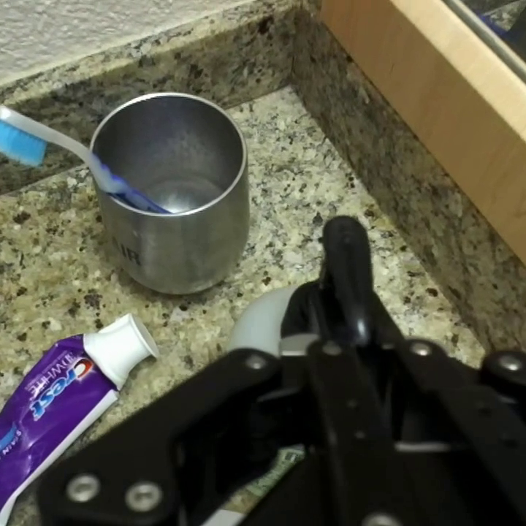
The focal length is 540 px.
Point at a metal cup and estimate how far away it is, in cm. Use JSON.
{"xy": [178, 234], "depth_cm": 26.4}
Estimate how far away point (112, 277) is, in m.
0.352
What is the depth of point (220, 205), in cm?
25.9
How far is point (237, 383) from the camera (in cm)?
11.2
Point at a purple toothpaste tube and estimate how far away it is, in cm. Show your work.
Location: (50, 416)
Endpoints: (18, 386), (76, 438)
Size in the image = √((76 − 18)² + (438 − 386)²) = 78 px
Physical size ≈ 4.2 cm
Depth = focal length × physical size ÷ size in the image = 540 × 4.2 ÷ 78 = 29.1 cm
